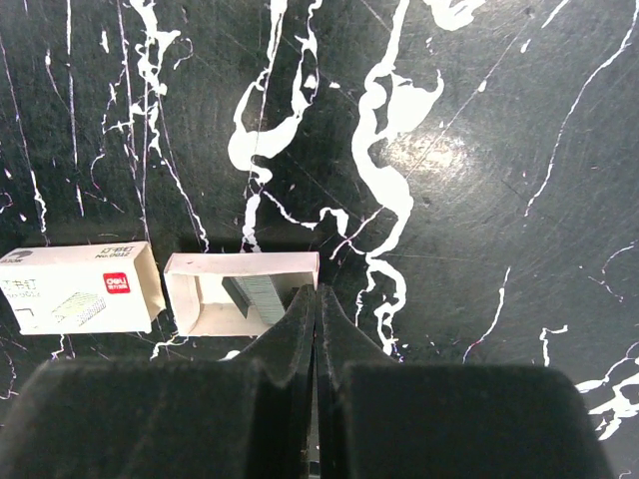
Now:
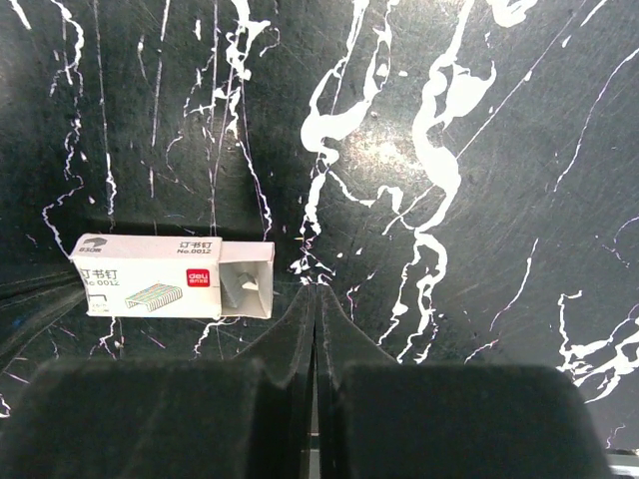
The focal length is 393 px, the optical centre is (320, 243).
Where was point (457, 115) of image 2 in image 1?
[402, 130]
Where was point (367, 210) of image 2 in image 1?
[310, 233]
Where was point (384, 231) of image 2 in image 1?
[332, 255]
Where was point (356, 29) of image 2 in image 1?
[276, 37]
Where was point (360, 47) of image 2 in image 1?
[283, 57]
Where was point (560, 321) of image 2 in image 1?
[544, 357]
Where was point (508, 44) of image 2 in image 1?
[455, 50]
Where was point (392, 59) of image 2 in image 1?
[321, 69]
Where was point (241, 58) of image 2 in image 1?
[154, 71]
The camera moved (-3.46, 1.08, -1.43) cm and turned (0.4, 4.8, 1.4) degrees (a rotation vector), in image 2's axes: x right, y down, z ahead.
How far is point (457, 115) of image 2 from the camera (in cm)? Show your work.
Match in image 1: (402, 130)
Lens distortion: small
With the camera's turn undone = (402, 130) rotated by (-0.4, -4.8, -1.4) degrees = (365, 133)
Shift in x = 365 − 457 = -92 px
Pixels from centre = 365 − 320 = 45 px
Depth = (focal length × move right − pixels from centre × move ahead) ÷ shift = (393 × (-3.46) − 45 × (-1.43)) ÷ (-92) = (-1359.78 − (-64.35)) ÷ (-92) = -1295.43 ÷ (-92) = 14.1 cm
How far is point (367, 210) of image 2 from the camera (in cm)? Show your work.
Match in image 1: (310, 233)
Lens distortion: small
With the camera's turn undone = (310, 233) rotated by (-0.4, -4.8, -1.4) degrees = (277, 236)
Shift in x = 277 − 367 = -90 px
Pixels from centre = 277 − 320 = -43 px
Depth = (focal length × move right − pixels from centre × move ahead) ÷ shift = (393 × (-3.46) − (-43) × (-1.43)) ÷ (-90) = (-1359.78 − 61.49) ÷ (-90) = -1421.27 ÷ (-90) = 15.8 cm
